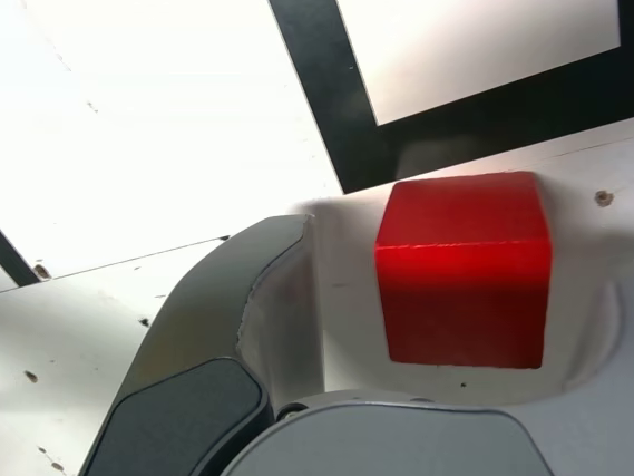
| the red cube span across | 38 mm |
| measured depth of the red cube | 98 mm |
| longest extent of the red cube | 54 mm |
